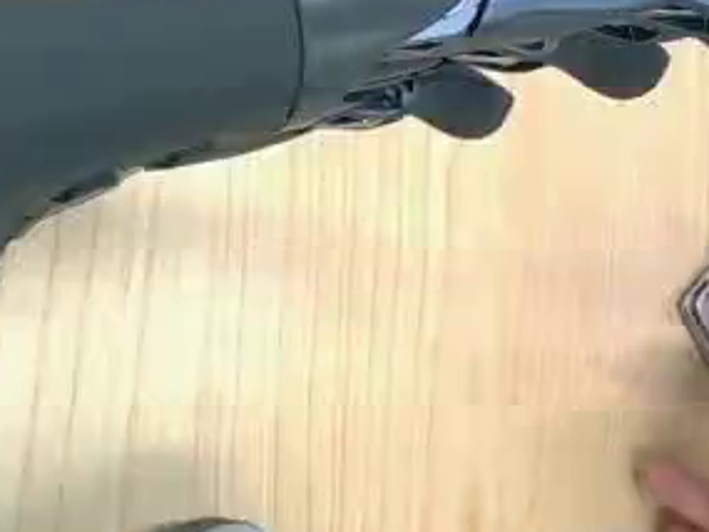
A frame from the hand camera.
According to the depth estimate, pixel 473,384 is 11.0 inches from the camera.
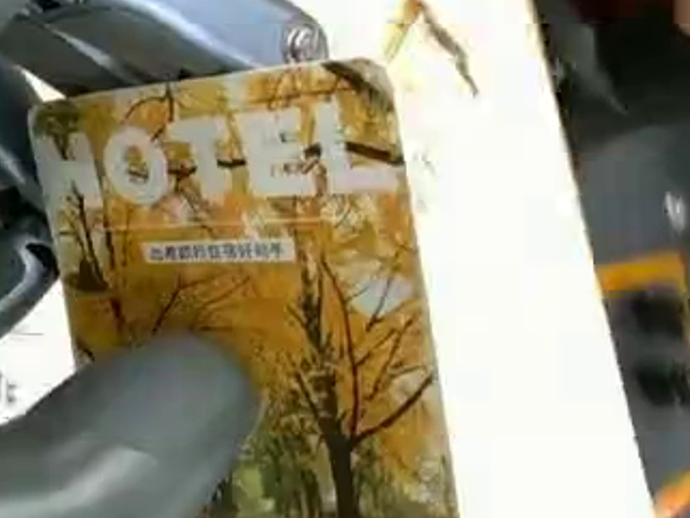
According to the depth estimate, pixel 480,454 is 14.8 inches from the camera.
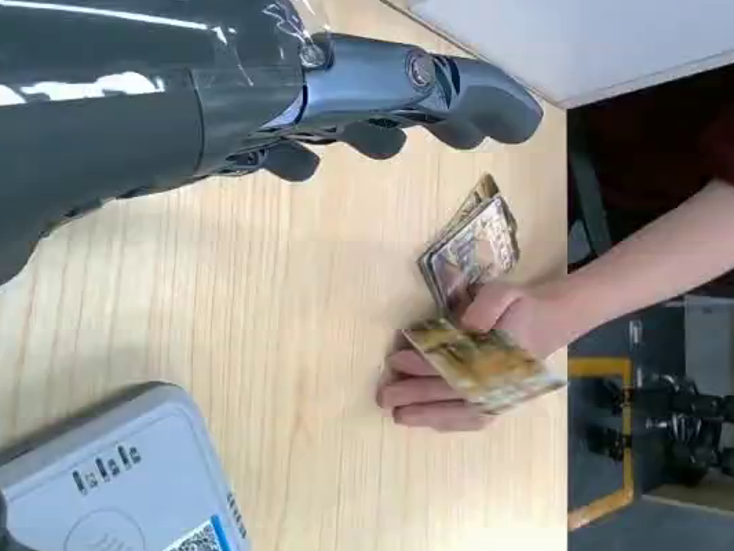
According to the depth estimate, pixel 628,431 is 65.8 inches from the camera.
